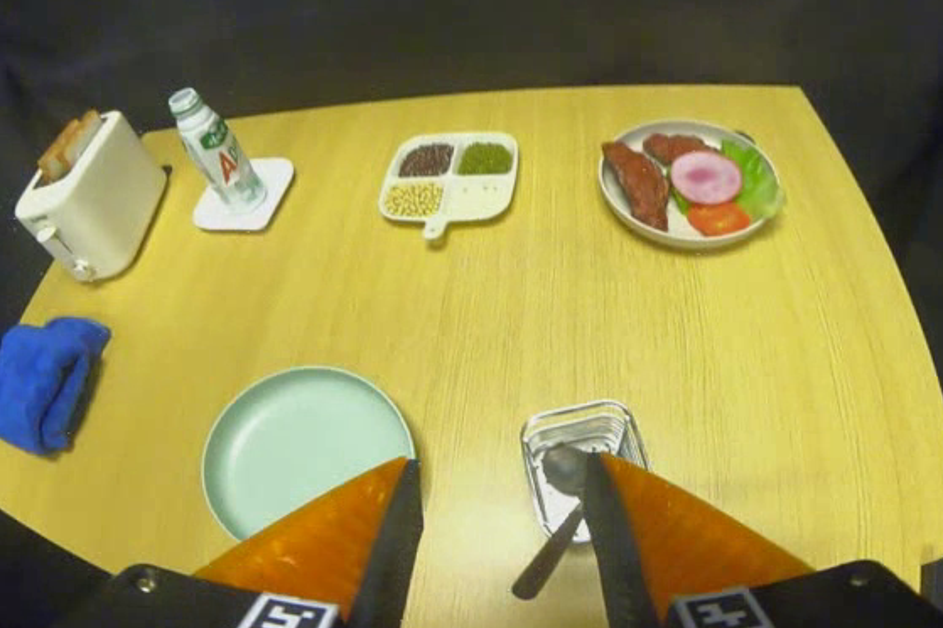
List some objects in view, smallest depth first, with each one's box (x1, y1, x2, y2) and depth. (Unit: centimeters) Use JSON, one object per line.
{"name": "round food plate", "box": [202, 366, 415, 540], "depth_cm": 45.6}
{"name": "white toaster", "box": [15, 111, 167, 282], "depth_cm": 58.9}
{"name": "bread slice", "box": [37, 110, 101, 184], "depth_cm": 59.0}
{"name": "white bottle", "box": [169, 88, 267, 211], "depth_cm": 59.8}
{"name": "white divided tray", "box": [378, 132, 521, 241], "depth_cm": 63.1}

